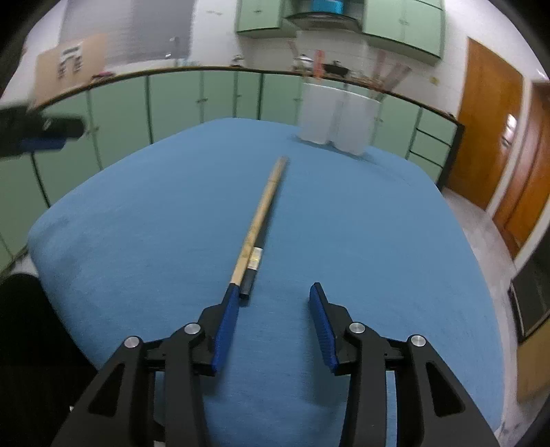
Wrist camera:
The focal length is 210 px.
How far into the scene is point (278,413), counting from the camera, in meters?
From the lens, point (278,413) is about 0.076 m away.
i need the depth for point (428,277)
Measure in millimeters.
Point (428,277) appears at a camera distance of 153 mm.
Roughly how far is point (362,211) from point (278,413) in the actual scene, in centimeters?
Taking depth into account, point (362,211) and point (278,413) are 20.6 cm apart.
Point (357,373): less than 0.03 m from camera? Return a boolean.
false
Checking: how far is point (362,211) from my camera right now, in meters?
Relative to the camera, point (362,211) sits at a depth of 0.220 m.
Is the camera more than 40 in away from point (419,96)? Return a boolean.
true
